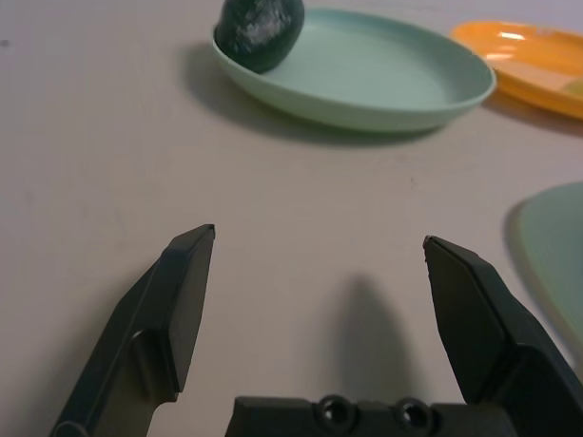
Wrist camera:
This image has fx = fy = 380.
Operator: If you stretched a string from the surface at 82,183 straight to the surface at 274,365, how long would it be?
Robot: about 11.7 cm
Operator: If you stretched a string from the surface at 382,288 straight to the surface at 511,252, how long would it be?
Robot: about 6.4 cm
Operator: If you stretched a string from the surface at 48,157 straight to the surface at 122,109, how long would it be?
Robot: about 5.0 cm
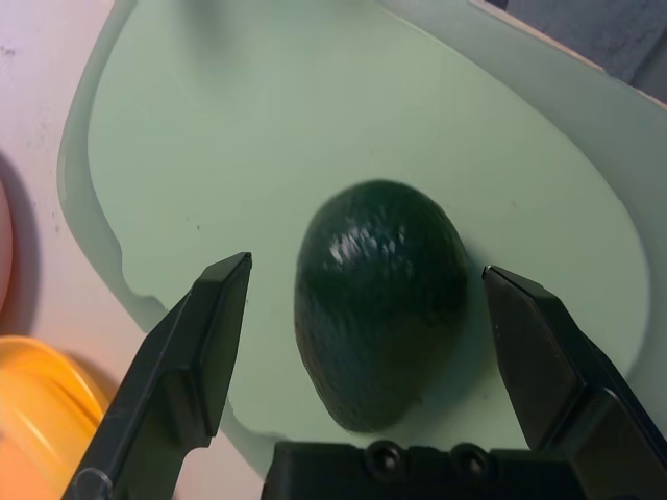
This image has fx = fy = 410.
Operator: If you stretched a string from the surface at 124,347 straight to the surface at 521,145, how long would it be?
Robot: about 23.9 cm
Operator: If you stretched a string from the surface at 452,230 straight to the surface at 40,311, how long would it be?
Robot: about 29.4 cm
Operator: If you stretched a string from the surface at 446,106 straight to the surface at 469,54, how long would it be?
Robot: about 2.2 cm
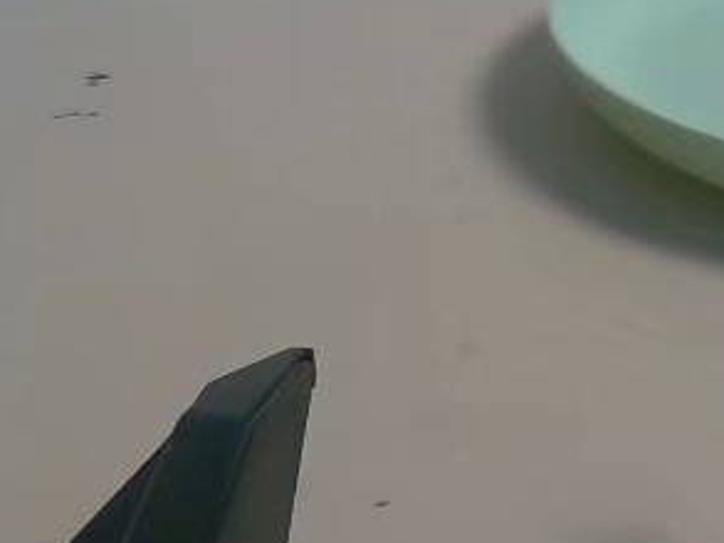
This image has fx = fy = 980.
Operator: If you stretched a string from the surface at 349,522 straight to the surface at 255,260, how long would it be?
Robot: about 8.6 cm
Operator: If you stretched a string from the surface at 275,393 straight to the surface at 77,494, how long would it be?
Robot: about 10.2 cm
Operator: If you stretched a string from the surface at 117,336 straight to the surface at 90,124, how long would it be?
Robot: about 10.5 cm
